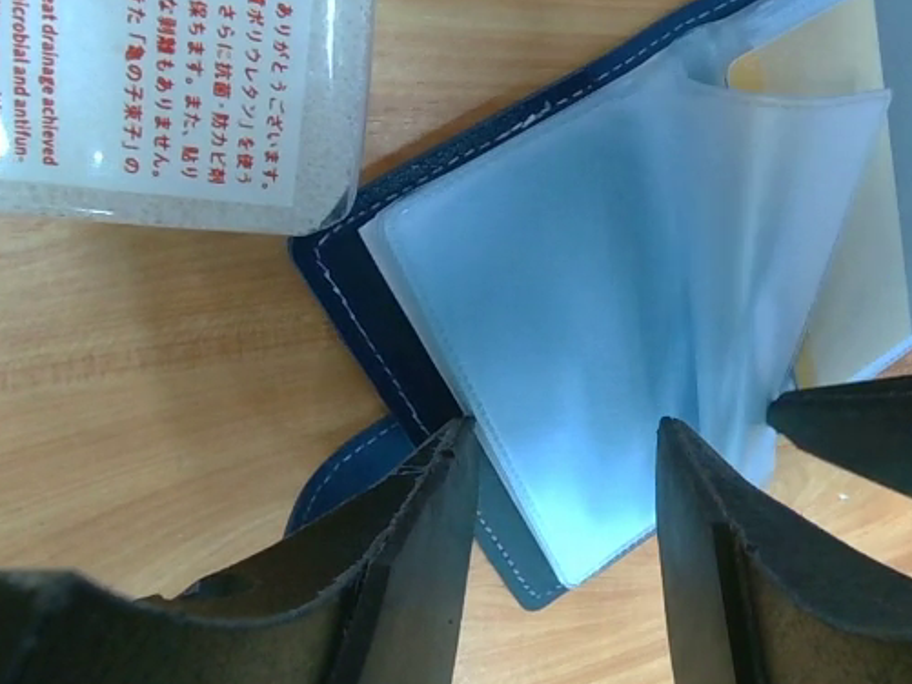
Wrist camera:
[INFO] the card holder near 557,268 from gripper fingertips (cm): 3.1
